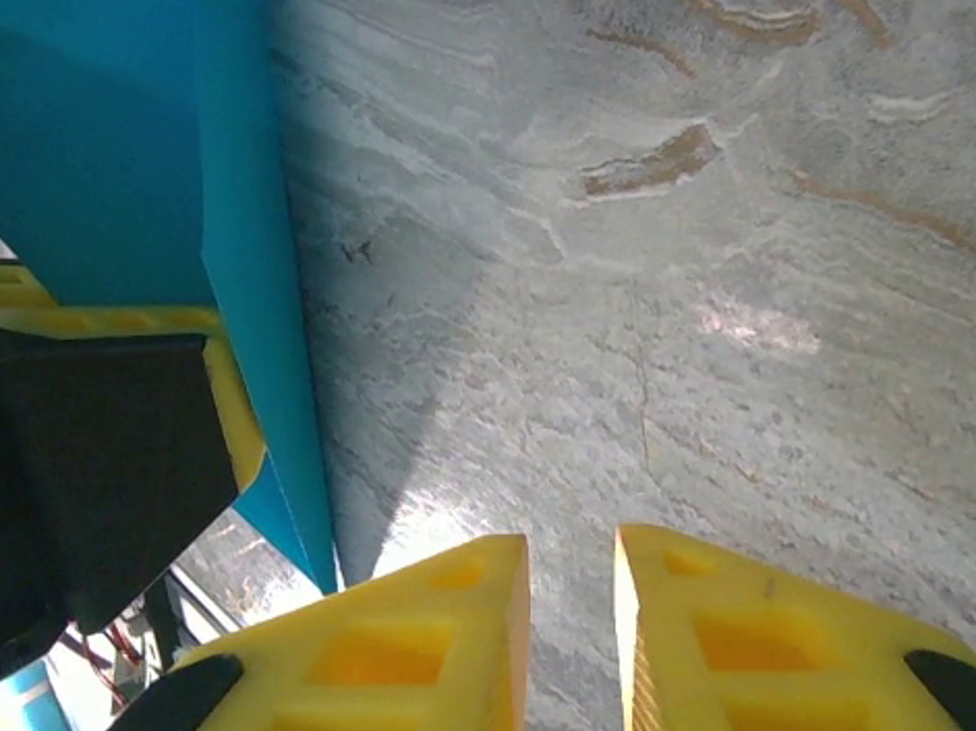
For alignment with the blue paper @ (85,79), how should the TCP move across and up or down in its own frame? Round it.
left by 9cm; up by 4cm
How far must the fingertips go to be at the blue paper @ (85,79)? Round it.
13cm
